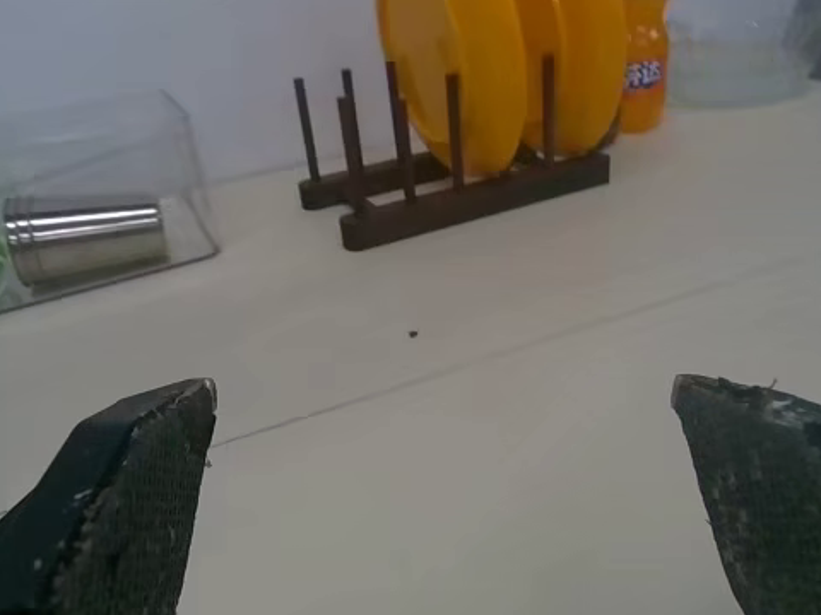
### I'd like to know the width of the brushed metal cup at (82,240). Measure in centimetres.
That'd be about 5.4 centimetres.

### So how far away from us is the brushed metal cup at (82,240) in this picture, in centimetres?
Somewhere near 42.7 centimetres.

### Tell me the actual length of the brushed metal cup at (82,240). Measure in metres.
Around 0.098 metres, longest side.

